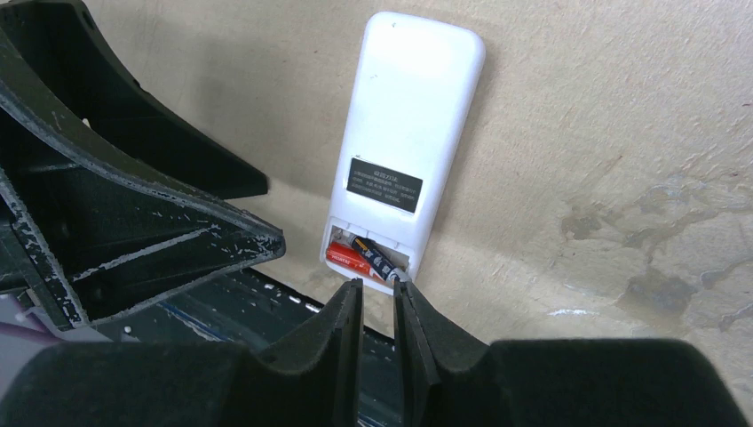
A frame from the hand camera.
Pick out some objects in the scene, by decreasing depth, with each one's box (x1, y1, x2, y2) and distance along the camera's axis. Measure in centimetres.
1. red battery: [326, 242, 384, 282]; 20.8 cm
2. black battery: [348, 234, 409, 283]; 19.9 cm
3. white remote control: [321, 12, 485, 294]; 16.6 cm

